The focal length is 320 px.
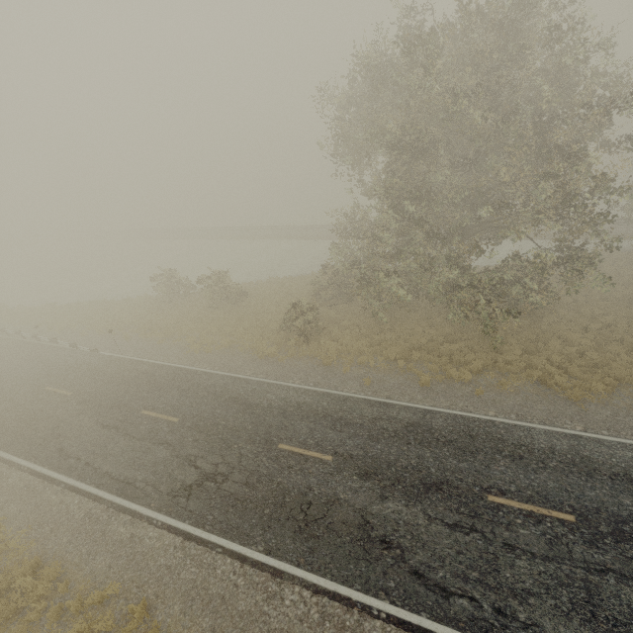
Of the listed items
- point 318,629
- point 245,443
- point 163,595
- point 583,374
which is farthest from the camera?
point 583,374

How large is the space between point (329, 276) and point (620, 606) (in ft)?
61.1

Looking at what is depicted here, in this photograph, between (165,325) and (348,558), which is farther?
(165,325)

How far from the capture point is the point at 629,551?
8.34 meters

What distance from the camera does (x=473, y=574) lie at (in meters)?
8.32

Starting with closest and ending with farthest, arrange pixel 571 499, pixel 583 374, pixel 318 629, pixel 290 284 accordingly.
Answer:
pixel 318 629 < pixel 571 499 < pixel 583 374 < pixel 290 284

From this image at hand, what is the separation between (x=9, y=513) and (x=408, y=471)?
1456 cm

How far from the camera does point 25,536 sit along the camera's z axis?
1076 cm

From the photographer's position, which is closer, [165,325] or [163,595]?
[163,595]

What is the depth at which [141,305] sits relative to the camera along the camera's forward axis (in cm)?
2712

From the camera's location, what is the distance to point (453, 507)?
979 cm

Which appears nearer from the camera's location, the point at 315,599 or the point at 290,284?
the point at 315,599

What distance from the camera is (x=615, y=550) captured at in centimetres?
839

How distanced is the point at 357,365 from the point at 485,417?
6.42 m

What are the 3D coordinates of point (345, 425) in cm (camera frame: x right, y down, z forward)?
(121, 453, 1313)

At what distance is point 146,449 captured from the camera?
13.2 metres

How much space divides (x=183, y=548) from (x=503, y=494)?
1018 centimetres

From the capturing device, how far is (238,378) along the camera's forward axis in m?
16.9
